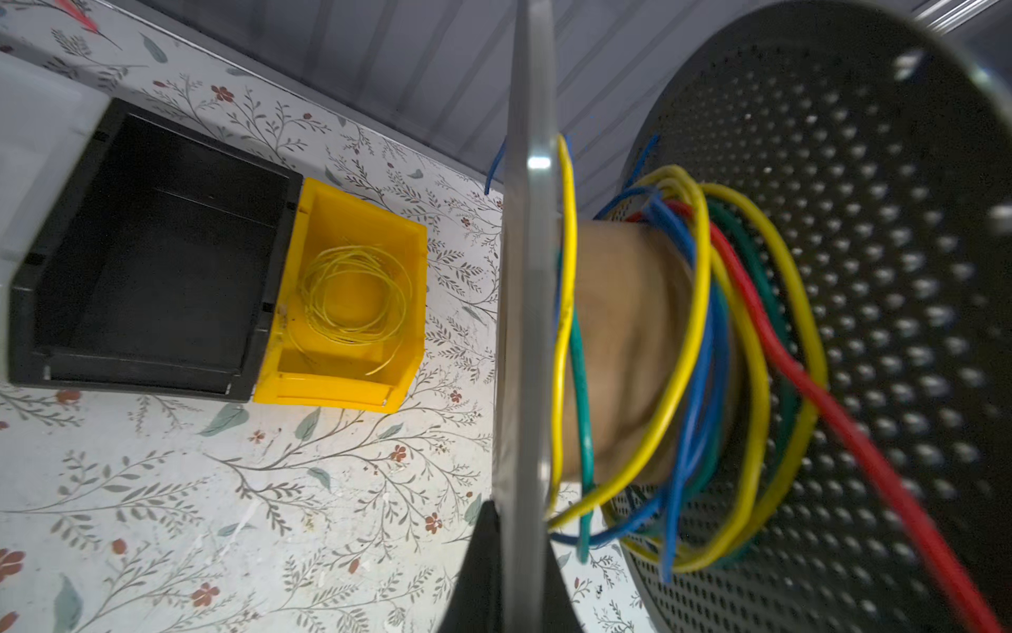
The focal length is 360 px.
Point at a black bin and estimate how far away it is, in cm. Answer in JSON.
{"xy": [136, 379], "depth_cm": 24.1}
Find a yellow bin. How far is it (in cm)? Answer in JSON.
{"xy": [328, 383], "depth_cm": 30.8}
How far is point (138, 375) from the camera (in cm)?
24.1
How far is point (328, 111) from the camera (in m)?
0.447
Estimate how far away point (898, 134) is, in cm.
7.2
